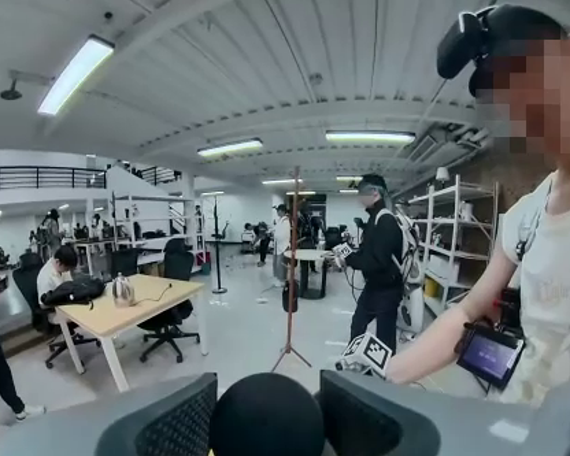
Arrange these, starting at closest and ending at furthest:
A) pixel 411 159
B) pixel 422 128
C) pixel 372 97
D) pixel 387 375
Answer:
pixel 387 375 → pixel 372 97 → pixel 422 128 → pixel 411 159

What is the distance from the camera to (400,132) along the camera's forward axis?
2591 millimetres

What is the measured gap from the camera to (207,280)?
4.200 m

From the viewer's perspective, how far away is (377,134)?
2668 mm

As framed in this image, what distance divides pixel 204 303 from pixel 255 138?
268.8 centimetres

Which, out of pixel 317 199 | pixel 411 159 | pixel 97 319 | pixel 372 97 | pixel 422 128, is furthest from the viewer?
pixel 317 199

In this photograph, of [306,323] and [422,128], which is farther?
[422,128]

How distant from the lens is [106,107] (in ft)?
6.597

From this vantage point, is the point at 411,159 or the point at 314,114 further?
the point at 411,159

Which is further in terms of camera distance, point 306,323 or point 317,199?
point 317,199

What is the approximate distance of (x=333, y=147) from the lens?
436.2 cm

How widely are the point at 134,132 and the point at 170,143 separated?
25.49 inches

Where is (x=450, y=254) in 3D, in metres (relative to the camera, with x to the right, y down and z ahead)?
(2.100, 0.236, 2.276)

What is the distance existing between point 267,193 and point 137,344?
448.4cm

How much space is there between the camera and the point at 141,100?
214.1 cm

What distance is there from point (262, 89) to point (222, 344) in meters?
2.984

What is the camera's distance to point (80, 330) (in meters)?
1.689

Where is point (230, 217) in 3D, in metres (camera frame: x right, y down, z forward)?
(-1.481, -0.328, 5.625)

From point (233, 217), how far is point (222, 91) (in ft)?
11.936

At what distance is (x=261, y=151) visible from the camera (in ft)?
15.241

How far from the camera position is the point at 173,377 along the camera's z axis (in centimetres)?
130.5

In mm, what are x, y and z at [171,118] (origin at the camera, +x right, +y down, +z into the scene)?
(-1625, -1713, 2767)

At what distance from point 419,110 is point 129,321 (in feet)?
11.736
